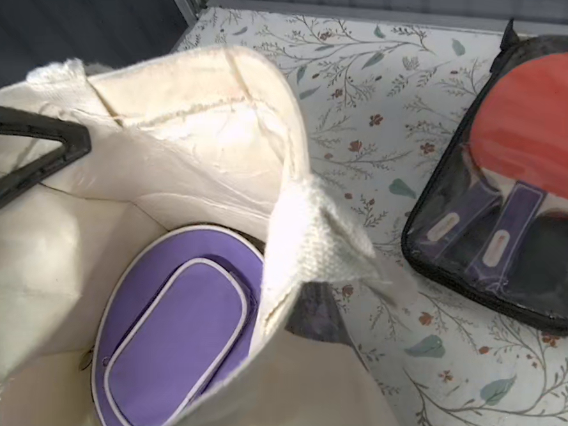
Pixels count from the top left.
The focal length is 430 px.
est. length of the purple paddle cover at [174, 349]	13 cm
the purple paddle cover at [174, 349] camera depth	33 cm
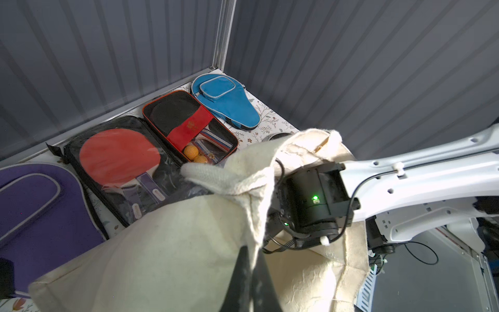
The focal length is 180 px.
est. length of the bag at [217, 90]	29 cm
the bag at [217, 90] camera depth	63 cm
